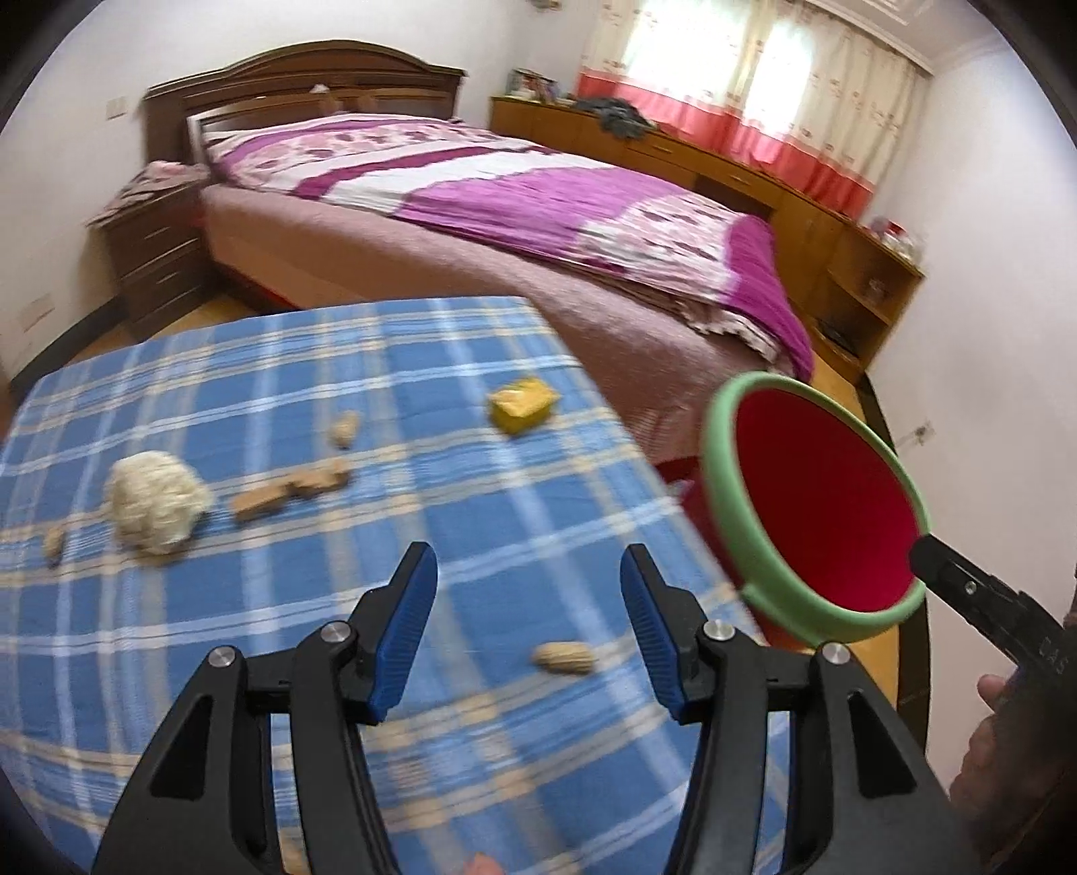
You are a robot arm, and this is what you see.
Input: Does the yellow box at (525, 402) come in narrower than 2 centimetres? Return JSON.
Output: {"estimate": false}
Input: Image-space vertical direction needed to move the yellow box at (525, 402) onto the checked cloth at (499, 758): up or down? Return JSON.
Output: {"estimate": "down"}
Input: Against the checked cloth at (499, 758) as a reference, what is the depth of the yellow box at (525, 402) relative to the camera? Answer farther or closer. Return JSON.
Output: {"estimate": "farther"}
